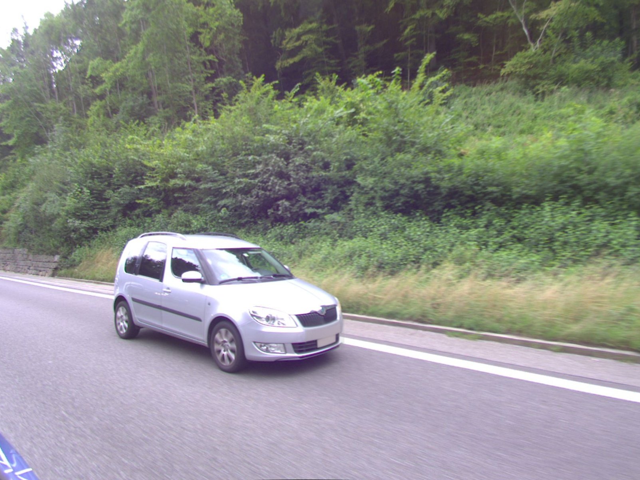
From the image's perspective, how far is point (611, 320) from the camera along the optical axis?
5525mm

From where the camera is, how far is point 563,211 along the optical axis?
905 cm

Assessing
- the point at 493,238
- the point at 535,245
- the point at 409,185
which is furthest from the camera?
the point at 409,185

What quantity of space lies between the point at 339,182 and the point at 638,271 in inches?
314

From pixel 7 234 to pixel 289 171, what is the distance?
76.4ft

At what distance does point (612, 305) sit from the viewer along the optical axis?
5.72 metres

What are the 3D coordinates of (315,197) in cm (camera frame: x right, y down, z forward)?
(-18, -145, 1386)

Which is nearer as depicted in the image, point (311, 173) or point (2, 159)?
point (311, 173)

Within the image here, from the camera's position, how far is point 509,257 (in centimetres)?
886

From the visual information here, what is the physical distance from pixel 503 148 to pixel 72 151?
2591 cm

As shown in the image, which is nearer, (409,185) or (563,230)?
(563,230)

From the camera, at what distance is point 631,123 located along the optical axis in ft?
37.0

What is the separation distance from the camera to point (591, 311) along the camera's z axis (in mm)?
5837

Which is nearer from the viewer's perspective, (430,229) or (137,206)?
(430,229)

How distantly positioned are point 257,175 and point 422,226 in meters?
6.65

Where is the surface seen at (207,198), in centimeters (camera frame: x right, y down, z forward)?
(-448, -161, 1574)

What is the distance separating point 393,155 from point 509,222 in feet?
14.1

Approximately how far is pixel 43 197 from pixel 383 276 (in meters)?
20.0

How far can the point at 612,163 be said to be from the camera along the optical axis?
886cm

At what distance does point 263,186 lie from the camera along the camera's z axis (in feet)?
49.1

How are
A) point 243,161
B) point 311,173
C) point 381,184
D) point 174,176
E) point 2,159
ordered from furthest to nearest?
point 2,159
point 174,176
point 243,161
point 311,173
point 381,184

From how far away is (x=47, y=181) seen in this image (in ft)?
70.8

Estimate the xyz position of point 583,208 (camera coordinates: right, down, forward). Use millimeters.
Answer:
(6073, -709, 9410)
